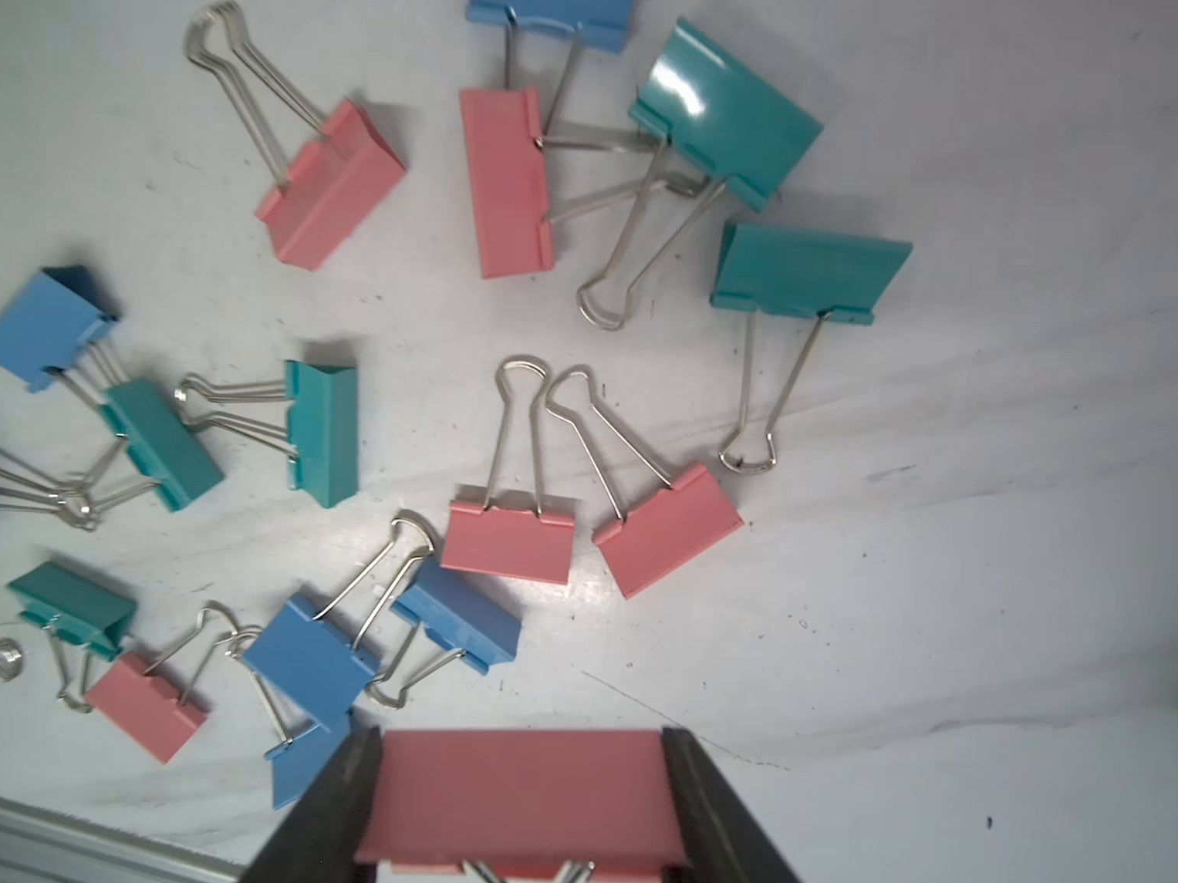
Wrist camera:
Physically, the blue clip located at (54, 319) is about 2.0 in in length.
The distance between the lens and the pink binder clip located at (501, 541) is 7.9 in.
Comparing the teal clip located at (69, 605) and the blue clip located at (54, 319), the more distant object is the teal clip.
